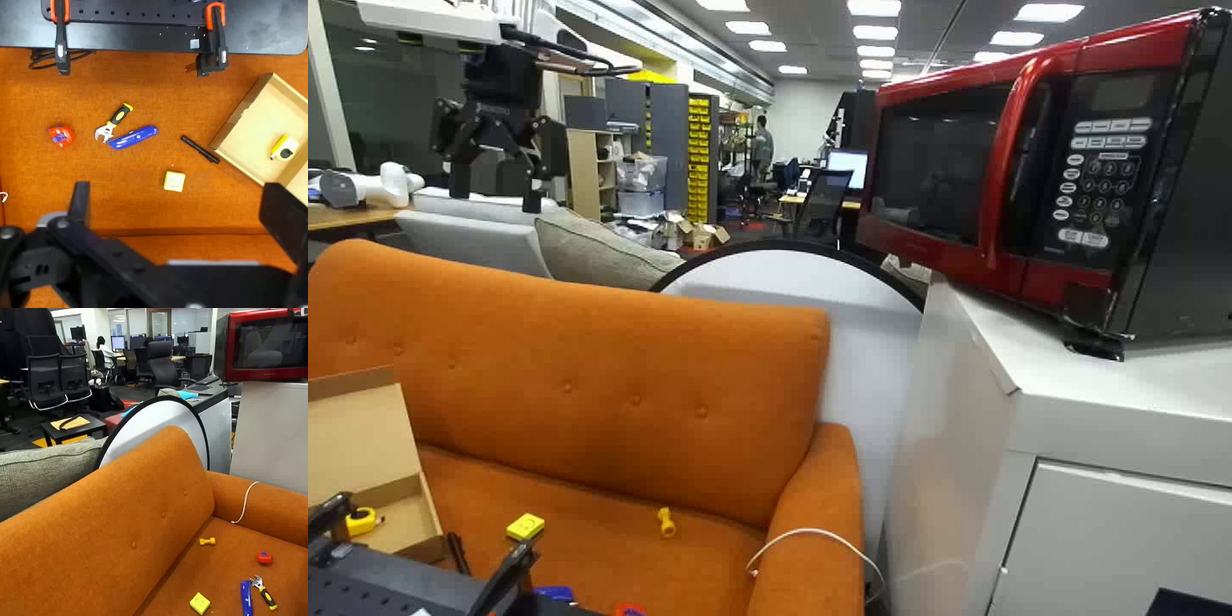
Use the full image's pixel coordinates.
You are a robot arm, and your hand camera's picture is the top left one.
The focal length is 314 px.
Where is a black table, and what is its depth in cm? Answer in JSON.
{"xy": [136, 36], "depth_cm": 54.0}
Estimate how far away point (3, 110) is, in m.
0.849
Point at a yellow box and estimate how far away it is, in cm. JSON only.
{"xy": [174, 181], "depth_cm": 89.8}
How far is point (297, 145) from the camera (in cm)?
86.8
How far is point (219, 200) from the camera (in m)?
0.934
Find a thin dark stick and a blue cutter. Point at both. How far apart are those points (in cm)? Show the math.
Thin dark stick: pixel (200, 149), depth: about 87.3 cm
Blue cutter: pixel (134, 137), depth: about 86.0 cm
Difference in the image plane: about 18.9 cm
Depth difference = 87.3 - 86.0 = 1.3 cm
Straight-line distance = sqrt(difference in the image plane^2 + depth difference^2) = sqrt(18.9^2 + 1.3^2) = 18.9 cm
